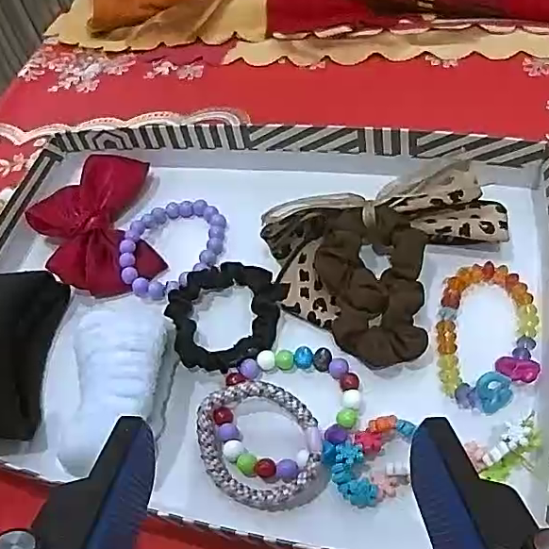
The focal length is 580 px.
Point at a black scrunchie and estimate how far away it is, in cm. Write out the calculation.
Pixel: (223, 275)
Endpoints: (165, 307), (278, 326)
Apparent span = √((278 − 165)² + (326 − 307)²) = 115 px
Actual span ≈ 6.1 cm
Depth = focal length × actual span / apparent span = 580 × 6.1 / 115 = 30.8 cm
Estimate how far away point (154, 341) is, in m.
0.260
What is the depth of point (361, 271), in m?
0.285
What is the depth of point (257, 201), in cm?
35.2
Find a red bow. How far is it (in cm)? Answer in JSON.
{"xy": [81, 212], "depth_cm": 34.9}
